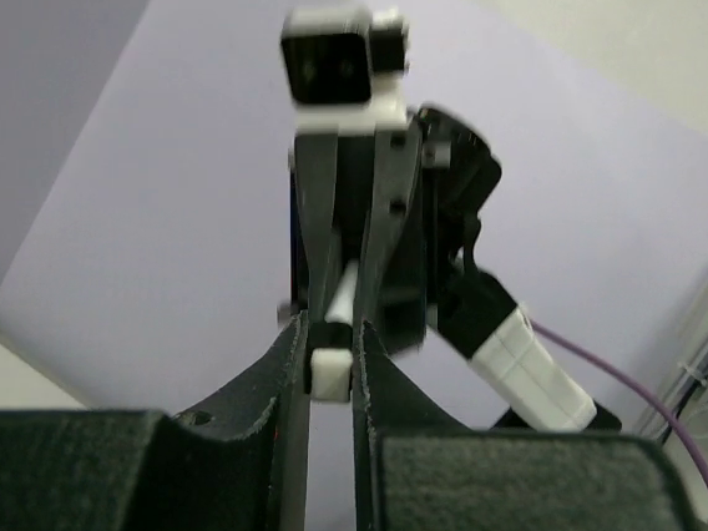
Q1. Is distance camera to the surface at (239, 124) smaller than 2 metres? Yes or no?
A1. yes

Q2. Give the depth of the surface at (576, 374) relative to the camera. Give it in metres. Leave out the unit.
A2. 0.724

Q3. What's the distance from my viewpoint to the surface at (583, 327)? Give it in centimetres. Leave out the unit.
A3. 71.8

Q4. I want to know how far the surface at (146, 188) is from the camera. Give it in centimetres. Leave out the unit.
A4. 82.7

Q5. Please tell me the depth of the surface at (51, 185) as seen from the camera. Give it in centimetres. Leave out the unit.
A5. 85.4

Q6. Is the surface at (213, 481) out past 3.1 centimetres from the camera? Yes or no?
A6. yes

